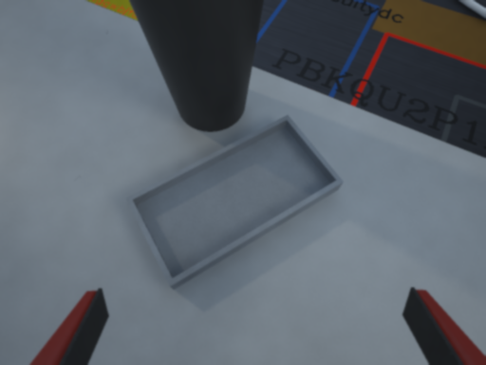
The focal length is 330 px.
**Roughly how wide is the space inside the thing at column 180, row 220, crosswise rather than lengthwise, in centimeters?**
4.9 centimetres.

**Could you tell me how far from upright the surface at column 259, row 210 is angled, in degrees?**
90°.

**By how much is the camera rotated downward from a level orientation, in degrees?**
64°.

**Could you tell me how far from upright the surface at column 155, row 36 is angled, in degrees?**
6°.

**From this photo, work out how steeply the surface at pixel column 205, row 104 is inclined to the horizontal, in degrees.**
84°.

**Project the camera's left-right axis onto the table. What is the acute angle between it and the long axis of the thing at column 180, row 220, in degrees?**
32°.

